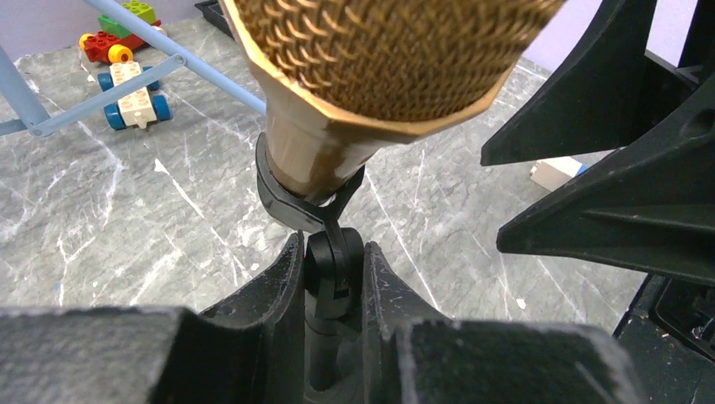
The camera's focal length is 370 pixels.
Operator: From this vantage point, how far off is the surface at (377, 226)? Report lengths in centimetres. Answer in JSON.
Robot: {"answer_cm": 36.7}
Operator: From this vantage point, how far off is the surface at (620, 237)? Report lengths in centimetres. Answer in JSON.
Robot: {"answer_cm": 14.2}
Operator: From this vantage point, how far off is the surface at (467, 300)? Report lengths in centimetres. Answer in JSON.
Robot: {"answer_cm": 32.8}
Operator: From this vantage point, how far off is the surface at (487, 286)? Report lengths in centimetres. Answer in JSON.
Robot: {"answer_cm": 33.9}
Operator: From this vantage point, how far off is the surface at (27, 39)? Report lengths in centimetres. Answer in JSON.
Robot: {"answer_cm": 46.6}
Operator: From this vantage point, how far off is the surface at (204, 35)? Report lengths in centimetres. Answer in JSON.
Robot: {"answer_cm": 55.5}
